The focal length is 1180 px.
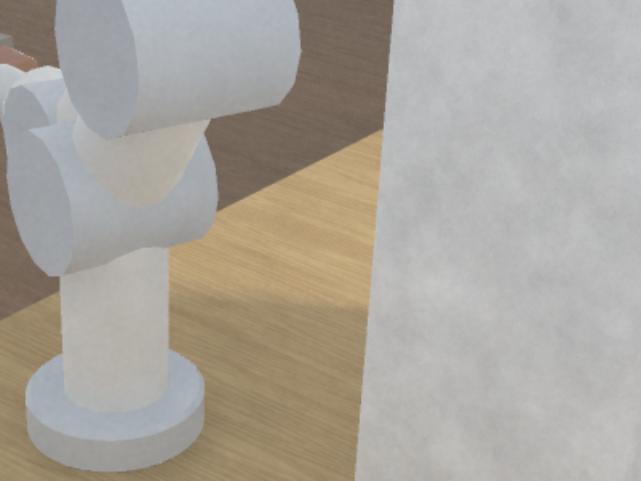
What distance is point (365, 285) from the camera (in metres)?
1.13

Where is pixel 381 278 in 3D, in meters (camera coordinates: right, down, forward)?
(0.035, 0.022, 0.690)

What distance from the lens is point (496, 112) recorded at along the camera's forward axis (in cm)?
58.9

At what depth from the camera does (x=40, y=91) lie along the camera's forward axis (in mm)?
895

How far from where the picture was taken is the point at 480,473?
0.67 metres

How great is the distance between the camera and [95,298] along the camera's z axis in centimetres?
81.6

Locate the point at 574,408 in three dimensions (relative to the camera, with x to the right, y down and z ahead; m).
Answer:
(0.129, 0.085, 0.601)

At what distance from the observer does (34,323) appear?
3.382 ft

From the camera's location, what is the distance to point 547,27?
55.1 centimetres

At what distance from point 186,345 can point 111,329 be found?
18.9 centimetres

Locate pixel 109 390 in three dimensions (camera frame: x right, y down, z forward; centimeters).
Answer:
(-15.1, 10.7, 84.9)

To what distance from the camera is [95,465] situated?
844 millimetres

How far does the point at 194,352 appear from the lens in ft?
3.29
